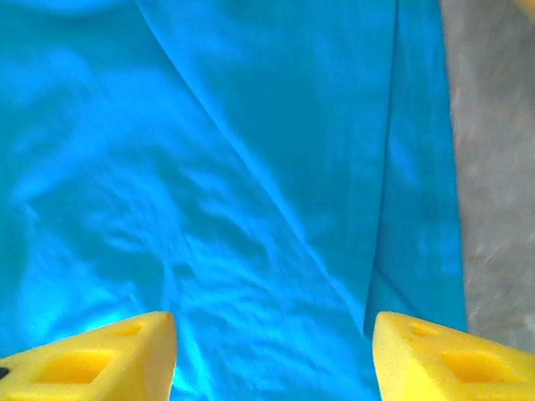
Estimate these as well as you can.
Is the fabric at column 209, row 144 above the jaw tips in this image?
Yes.
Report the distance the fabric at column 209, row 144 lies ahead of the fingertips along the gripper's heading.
That'd be 18.0 cm.
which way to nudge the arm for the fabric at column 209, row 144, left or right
The answer is left.
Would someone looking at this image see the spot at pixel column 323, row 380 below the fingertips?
Yes.
